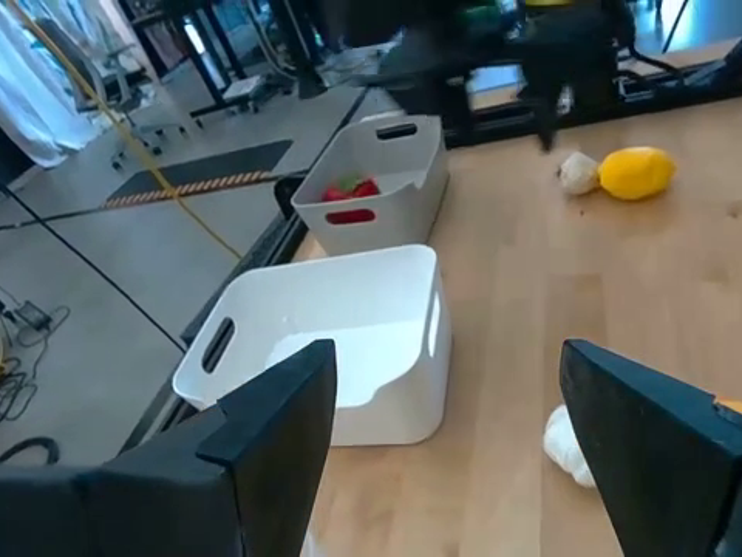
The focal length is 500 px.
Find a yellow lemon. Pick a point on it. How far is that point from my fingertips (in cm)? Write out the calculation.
Where the fingertips would meet: pixel (452, 371), depth ~ 11.0 cm
Yellow lemon: pixel (637, 169), depth ~ 46.7 cm
Ahead = object depth - fingertip depth = 46.7 - 11.0 = 35.7 cm
Right of the fingertips ~ 20.7 cm
Down from the fingertips ~ -12.6 cm
Total distance = sqrt(ahead**2 + right**2 + down**2) = sqrt(35.7**2 + 20.7**2 + (-12.6)**2) = 43.1 cm
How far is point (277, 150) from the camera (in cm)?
325.5
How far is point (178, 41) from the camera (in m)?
3.903
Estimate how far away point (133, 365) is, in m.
2.005
